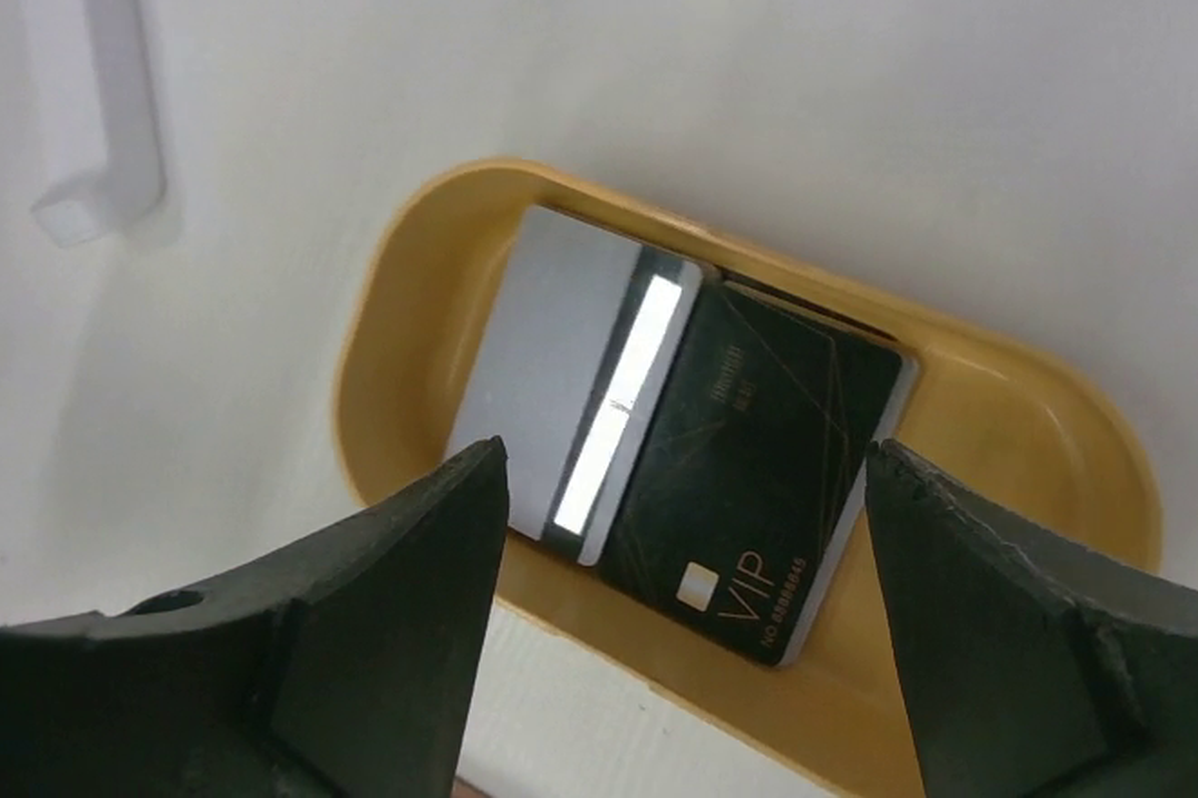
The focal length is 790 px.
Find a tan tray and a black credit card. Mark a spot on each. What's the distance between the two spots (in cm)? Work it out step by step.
Tan tray: at (1014, 425), depth ~ 18.6 cm
Black credit card: at (783, 385), depth ~ 19.4 cm
Offset across the image ~ 5.5 cm
Depth offset = 19.4 - 18.6 = 0.8 cm
Straight-line distance = sqrt(offset across the image**2 + depth offset**2) = sqrt(5.5**2 + 0.8**2) = 5.6 cm
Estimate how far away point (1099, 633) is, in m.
0.06
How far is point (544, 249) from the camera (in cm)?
21.1
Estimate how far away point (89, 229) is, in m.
0.26
